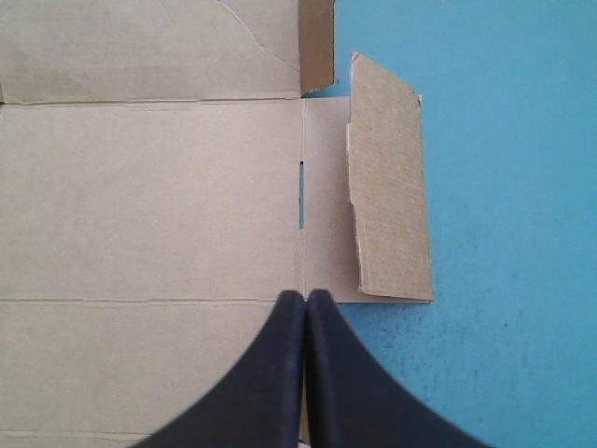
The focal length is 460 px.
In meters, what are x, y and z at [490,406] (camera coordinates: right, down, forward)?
(0.144, 0.153, 0.349)

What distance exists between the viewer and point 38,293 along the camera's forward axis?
389 millimetres

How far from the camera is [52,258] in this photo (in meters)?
0.396

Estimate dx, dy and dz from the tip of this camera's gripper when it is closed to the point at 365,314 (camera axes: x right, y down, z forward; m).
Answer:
(0.053, 0.058, 0.249)

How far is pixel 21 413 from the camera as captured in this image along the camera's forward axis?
36.4cm

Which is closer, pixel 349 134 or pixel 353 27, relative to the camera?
pixel 349 134

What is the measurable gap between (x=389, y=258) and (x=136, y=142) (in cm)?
24.9

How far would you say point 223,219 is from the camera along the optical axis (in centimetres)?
39.7

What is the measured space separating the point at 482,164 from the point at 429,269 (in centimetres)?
10.5

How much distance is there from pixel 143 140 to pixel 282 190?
0.447 feet

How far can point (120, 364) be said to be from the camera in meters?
0.371

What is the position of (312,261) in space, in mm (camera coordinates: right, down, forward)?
(13, 50, 384)

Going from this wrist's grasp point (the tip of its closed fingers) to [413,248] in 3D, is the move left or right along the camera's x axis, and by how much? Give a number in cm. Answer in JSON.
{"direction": "right", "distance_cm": 8.8}

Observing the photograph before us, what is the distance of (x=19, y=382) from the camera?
1.216 feet

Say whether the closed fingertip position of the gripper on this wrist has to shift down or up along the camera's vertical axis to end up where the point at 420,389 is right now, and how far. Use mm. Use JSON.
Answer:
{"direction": "down", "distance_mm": 111}

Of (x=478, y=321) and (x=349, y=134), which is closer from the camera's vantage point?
(x=349, y=134)

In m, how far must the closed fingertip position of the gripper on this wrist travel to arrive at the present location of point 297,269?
0.262

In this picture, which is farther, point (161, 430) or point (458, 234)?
point (458, 234)

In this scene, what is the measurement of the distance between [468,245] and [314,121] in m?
0.169

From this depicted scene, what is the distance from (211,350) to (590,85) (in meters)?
0.397

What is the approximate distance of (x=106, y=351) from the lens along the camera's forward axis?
1.229ft

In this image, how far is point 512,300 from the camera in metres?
0.368

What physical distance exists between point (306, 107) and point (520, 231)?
0.688 feet

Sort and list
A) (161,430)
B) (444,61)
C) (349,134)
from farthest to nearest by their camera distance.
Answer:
(444,61) → (349,134) → (161,430)

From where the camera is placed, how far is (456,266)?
1.235 feet

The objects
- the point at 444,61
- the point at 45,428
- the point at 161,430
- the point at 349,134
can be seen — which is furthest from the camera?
the point at 444,61

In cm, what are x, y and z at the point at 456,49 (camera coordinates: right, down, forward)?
(14.6, -14.1, 42.6)
